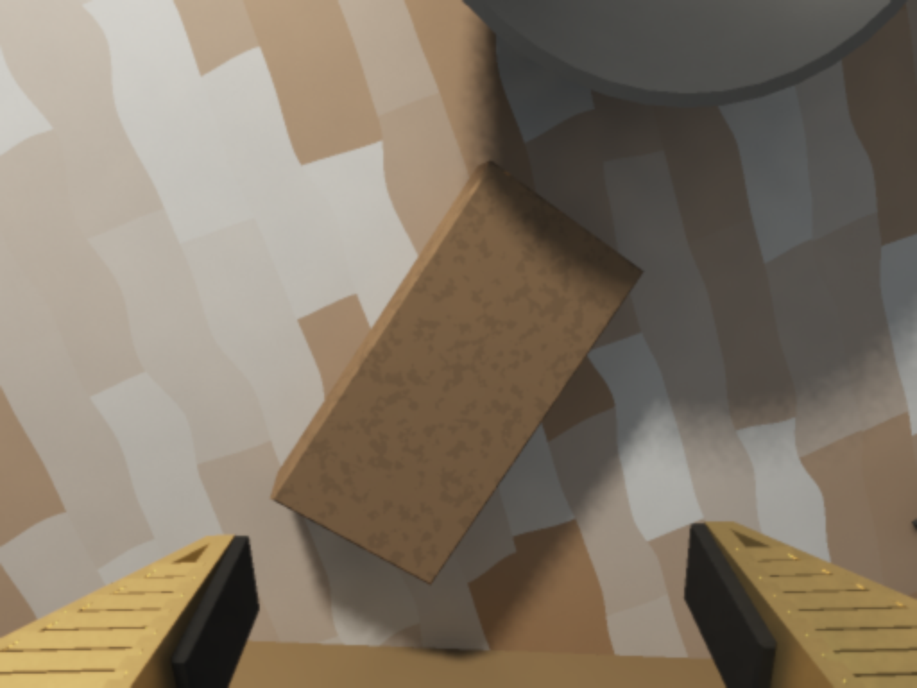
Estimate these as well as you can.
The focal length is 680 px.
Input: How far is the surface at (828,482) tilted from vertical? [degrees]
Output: 90°.
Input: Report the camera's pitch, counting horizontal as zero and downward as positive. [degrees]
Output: 76°.
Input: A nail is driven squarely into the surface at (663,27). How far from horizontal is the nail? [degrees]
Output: 41°.
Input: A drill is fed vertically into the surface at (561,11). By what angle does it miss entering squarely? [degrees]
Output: 49°.
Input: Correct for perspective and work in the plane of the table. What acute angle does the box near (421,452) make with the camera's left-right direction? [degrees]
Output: 56°.
